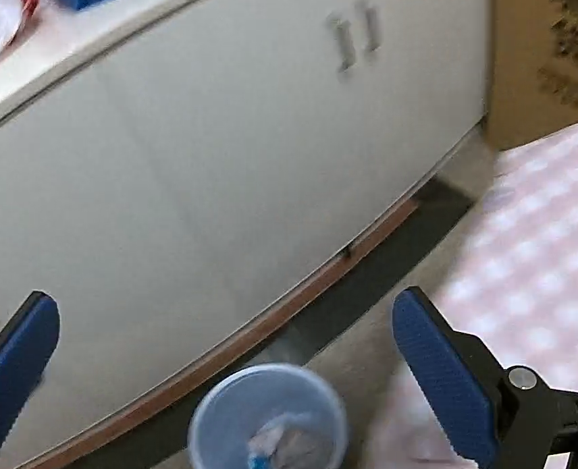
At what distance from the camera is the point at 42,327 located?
94 millimetres

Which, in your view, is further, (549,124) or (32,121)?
(549,124)

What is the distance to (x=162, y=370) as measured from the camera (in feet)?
2.768

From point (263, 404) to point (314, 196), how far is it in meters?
0.417

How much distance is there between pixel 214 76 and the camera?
1.700 ft

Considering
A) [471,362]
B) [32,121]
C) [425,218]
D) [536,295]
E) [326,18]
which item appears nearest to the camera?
[471,362]

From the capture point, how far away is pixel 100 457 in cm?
85.4

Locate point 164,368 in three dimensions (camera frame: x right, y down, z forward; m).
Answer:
(-0.259, 0.299, 0.847)

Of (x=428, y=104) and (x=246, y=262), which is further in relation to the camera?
(x=428, y=104)

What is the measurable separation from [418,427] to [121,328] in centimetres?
63.1

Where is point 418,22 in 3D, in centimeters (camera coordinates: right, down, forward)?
(26.9, -40.0, 71.4)

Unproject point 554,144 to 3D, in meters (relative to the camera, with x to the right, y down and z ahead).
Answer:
(0.194, -0.056, 0.252)

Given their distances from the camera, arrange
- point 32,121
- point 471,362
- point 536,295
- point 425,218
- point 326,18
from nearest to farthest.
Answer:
point 471,362 < point 536,295 < point 32,121 < point 326,18 < point 425,218

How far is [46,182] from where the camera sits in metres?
0.450

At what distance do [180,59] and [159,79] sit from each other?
3.8 centimetres

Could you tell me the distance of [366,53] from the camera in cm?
67.3

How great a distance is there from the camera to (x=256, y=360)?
956 millimetres

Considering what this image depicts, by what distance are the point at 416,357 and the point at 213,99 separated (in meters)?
0.502

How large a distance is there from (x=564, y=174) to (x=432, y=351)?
0.214 meters

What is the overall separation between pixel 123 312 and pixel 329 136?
0.477m

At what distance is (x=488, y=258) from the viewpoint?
21.8cm

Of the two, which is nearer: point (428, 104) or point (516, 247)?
point (516, 247)

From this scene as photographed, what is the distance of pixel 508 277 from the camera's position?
208mm
